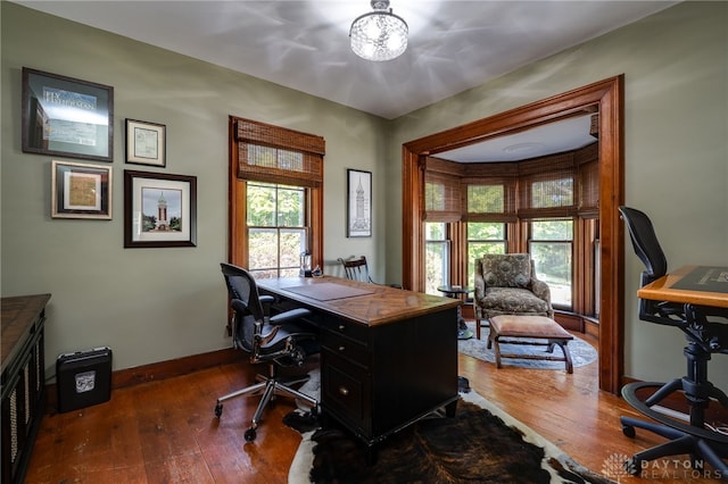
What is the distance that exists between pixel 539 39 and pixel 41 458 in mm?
4274

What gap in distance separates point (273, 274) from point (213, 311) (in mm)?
674

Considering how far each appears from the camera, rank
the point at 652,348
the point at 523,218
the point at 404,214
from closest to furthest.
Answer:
the point at 652,348 → the point at 404,214 → the point at 523,218

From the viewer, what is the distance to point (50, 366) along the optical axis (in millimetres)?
2244

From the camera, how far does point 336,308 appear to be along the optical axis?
1895 millimetres

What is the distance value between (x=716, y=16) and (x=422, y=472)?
3.26m

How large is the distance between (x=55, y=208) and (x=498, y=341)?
3803 mm

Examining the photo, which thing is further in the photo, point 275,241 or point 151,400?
point 275,241

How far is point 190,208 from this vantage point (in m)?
2.81

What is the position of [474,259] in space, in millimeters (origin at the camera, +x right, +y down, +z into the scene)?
(1668, 265, 4777)

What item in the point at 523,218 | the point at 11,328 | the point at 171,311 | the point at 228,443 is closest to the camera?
the point at 11,328

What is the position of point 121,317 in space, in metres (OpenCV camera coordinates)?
(-1.92, 0.60, 2.51)

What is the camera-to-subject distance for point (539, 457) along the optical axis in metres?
1.71

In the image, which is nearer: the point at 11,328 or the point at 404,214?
the point at 11,328

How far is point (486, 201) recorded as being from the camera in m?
5.16

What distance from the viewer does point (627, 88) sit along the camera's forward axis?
236 centimetres

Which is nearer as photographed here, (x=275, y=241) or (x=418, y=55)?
(x=418, y=55)

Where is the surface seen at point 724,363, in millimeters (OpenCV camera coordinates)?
(2265, 762, 1998)

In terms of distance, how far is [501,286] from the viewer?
422 cm

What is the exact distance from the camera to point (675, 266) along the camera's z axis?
2188 mm

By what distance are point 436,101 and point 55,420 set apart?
429cm

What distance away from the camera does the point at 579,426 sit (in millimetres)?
2012

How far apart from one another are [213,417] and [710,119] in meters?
3.78
